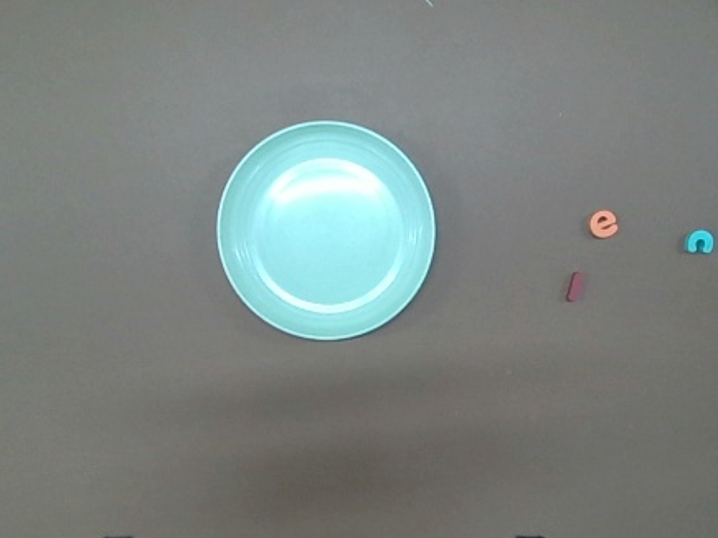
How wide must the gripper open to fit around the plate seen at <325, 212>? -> 19.6 centimetres
